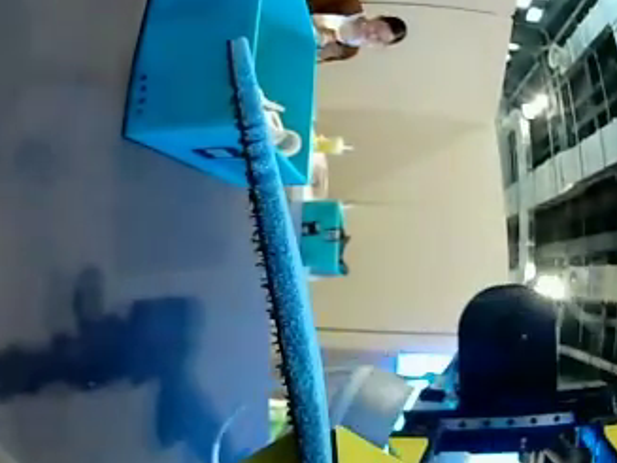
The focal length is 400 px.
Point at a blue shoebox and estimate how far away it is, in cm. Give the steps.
Pixel: (321, 237)
Opposite edges: (324, 201), (324, 274)
Span in pixels = 274 − 201 = 73 px
Actual span ≈ 32.9 cm
Depth = focal length × actual span ÷ span in pixels = 400 × 32.9 ÷ 73 = 180.3 cm
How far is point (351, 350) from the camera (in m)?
2.35
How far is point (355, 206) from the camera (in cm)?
249.7
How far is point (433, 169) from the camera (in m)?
2.50
